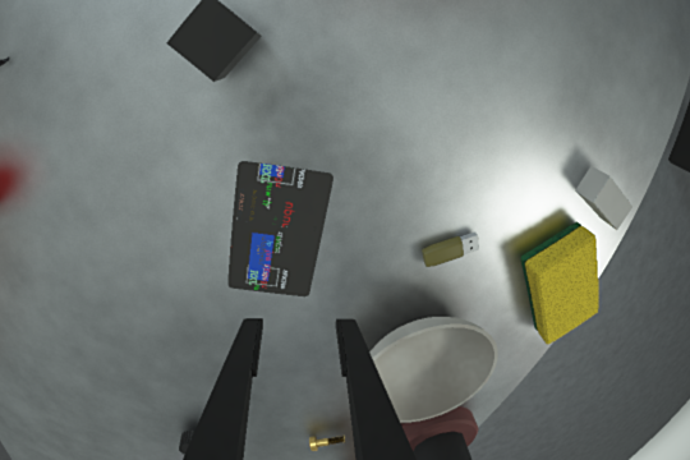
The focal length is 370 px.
Distance of the card located at <277, 228> from the lens? I'd say 21.7 cm.
Is the tool tip left of the card located at <277, 228>? no
How much should the hand move in the plane normal to the approach direction to point right at the spot at pixel <84, 314>? Correction is 16.8 cm to the left and 6.6 cm down.
How far off are the gripper fingertips from the block located at <603, 197>? Close to 22.0 cm.
How far does the camera sit from the USB stick located at <450, 249>? About 22.3 cm.
